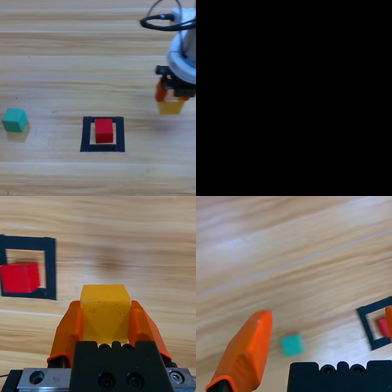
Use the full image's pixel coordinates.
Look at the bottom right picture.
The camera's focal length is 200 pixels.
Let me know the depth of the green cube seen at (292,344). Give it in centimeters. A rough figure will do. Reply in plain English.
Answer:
From the viewpoint of this photo, the green cube seen at (292,344) is 42 cm away.
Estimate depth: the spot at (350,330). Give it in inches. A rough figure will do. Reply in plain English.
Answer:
The spot at (350,330) sits 18 in from the camera.
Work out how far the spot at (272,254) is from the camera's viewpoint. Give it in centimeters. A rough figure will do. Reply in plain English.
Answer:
The camera is separated from the spot at (272,254) by 50 cm.
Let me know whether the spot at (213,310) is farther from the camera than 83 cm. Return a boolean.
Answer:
False
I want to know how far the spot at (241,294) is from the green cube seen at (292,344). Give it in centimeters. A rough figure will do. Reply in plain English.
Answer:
Taking depth into account, the spot at (241,294) and the green cube seen at (292,344) are 18 cm apart.
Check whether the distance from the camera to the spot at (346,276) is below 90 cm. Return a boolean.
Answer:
True
